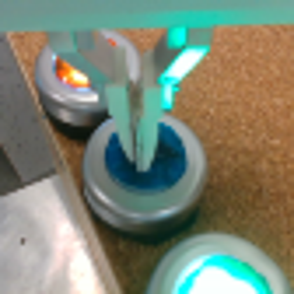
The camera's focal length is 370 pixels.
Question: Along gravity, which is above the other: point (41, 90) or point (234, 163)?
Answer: Point (41, 90) is higher.

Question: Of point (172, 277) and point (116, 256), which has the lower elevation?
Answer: Point (116, 256) is lower.

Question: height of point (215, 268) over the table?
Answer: It's 43 mm up.

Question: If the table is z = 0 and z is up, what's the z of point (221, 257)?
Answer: Its height is 42 mm.

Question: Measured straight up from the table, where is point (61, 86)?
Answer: It's 37 mm up.

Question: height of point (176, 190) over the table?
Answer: Its height is 38 mm.

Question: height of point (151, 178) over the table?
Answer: Its height is 44 mm.

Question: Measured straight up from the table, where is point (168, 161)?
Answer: It's 44 mm up.

